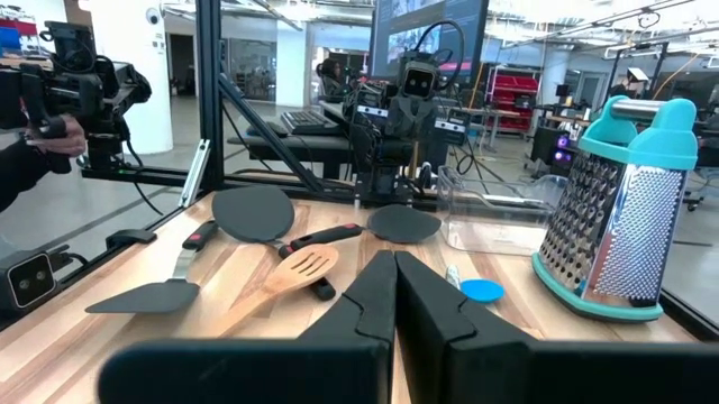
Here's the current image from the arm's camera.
[request] In the photo, does the grater lie right or left of the monitor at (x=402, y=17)?
1) right
2) left
[reply] 1
[request] To get to the monitor, which way along the depth axis does the grater move, closer to the camera or farther from it?
1) farther
2) closer
[reply] 1
[request] To get the monitor onto the grater, is the required image direction down or up?
1) up
2) down
[reply] 2
